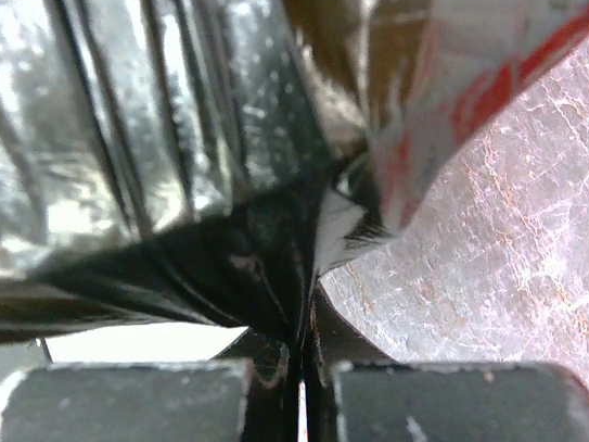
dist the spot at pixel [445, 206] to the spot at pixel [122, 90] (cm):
26
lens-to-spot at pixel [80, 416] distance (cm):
3
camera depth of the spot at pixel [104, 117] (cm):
6
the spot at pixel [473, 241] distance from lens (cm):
28
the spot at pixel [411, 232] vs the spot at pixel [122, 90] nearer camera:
spot at pixel [122, 90]
